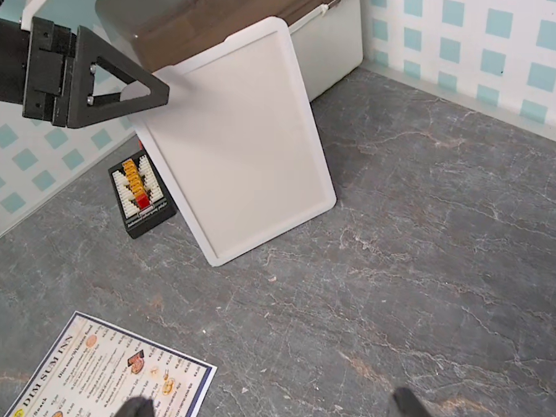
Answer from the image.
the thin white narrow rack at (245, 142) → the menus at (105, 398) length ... 0.287 metres
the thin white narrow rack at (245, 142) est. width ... 0.164 metres
